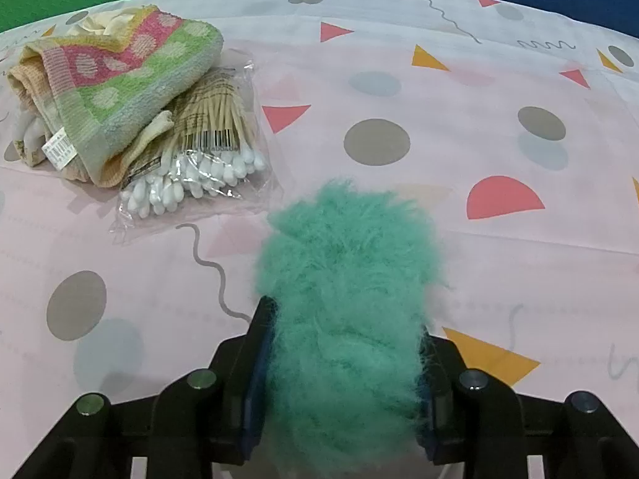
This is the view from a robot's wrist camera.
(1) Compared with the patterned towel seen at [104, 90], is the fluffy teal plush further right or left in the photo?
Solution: right
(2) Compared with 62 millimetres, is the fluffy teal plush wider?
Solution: no
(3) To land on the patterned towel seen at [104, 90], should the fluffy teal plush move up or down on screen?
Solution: up
